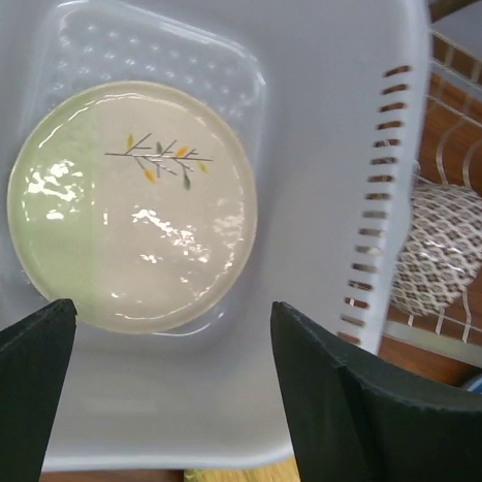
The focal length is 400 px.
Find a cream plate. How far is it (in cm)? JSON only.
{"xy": [131, 201], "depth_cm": 34.8}
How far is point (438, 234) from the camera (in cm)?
29.4
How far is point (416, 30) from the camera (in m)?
0.250
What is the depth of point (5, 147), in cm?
31.5
